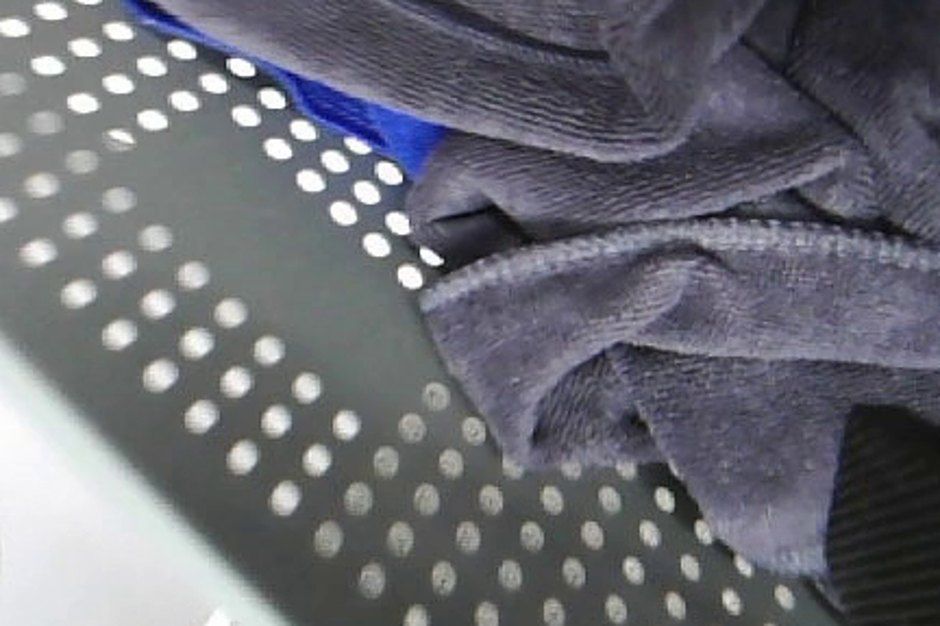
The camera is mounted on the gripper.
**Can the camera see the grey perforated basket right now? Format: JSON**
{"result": true}

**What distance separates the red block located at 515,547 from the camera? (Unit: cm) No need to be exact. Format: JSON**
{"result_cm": null}

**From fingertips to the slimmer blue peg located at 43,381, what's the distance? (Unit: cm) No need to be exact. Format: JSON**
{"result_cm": null}

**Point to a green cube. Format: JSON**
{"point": null}

